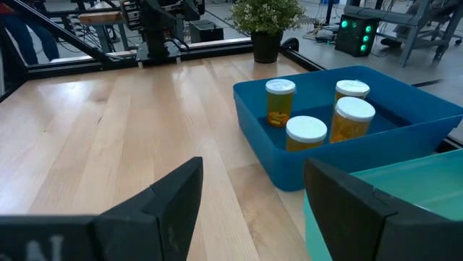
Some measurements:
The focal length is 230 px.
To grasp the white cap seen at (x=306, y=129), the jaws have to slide right.
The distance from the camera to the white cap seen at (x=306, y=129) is 10.1 inches.
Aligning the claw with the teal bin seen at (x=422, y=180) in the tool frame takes 7.0 inches to the right and 2.8 inches down.
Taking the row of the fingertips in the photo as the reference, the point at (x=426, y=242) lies below it.
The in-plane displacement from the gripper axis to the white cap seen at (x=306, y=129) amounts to 2.8 inches to the right and 1.3 inches down.
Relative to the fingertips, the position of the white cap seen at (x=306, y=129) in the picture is higher.
